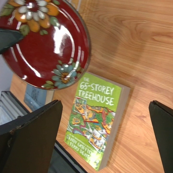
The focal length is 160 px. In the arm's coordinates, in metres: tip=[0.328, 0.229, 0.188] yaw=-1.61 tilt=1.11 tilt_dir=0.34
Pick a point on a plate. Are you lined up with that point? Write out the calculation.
Plate: pixel (47, 47)
Going straight down, the gripper lands at: (161, 102)
Gap right in the picture ≈ -0.134 m
Gap up in the picture ≈ 0.093 m
Picture right, in the arm's axes = (cos(yaw), sin(yaw)) = (cos(-1.61), sin(-1.61)) = (-0.039, -0.999)
Picture up, in the arm's axes = (-sin(yaw), cos(yaw)) = (0.999, -0.039)
Move = gap right * picture right + gap up * picture up = -0.134 * (-0.039, -0.999) + 0.093 * (0.999, -0.039) = (0.098, 0.130) m
New position = tip + move = (0.328, 0.229) + (0.098, 0.130) = (0.426, 0.359) m
Length of the move = sqrt(0.098^2 + 0.130^2) = 0.163 m
Lined up (within 0.02 m)? 0.163 >= 0.02, so no
